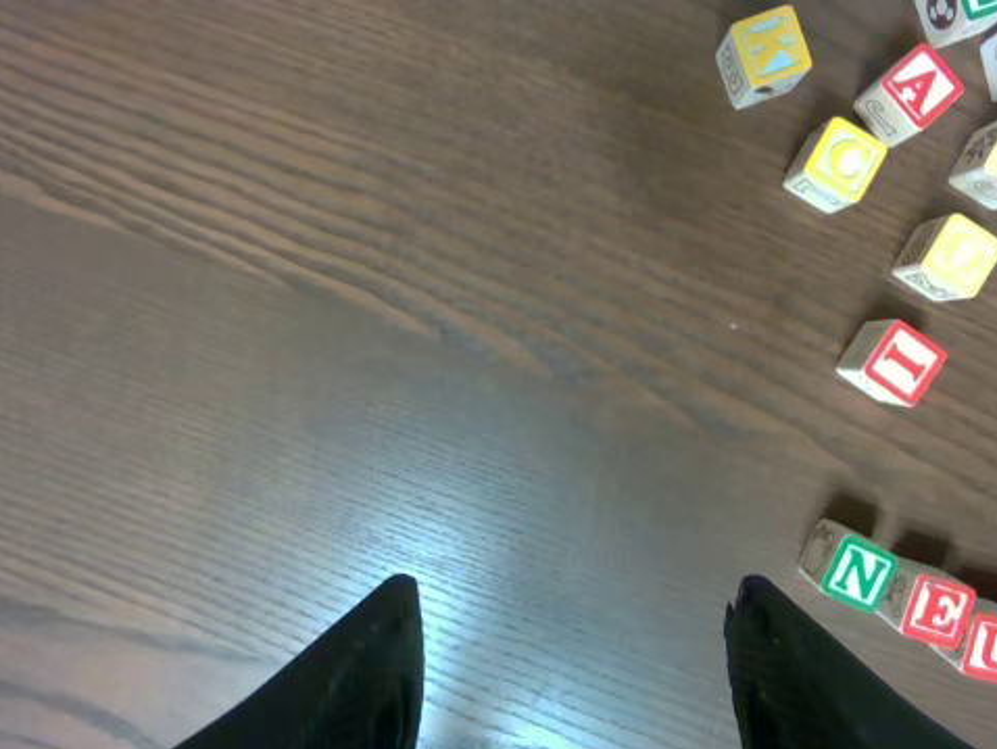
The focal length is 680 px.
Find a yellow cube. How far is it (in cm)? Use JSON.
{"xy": [952, 251], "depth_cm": 30.9}
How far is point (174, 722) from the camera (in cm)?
33.9
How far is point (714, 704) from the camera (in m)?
0.347
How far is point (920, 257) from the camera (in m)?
0.315
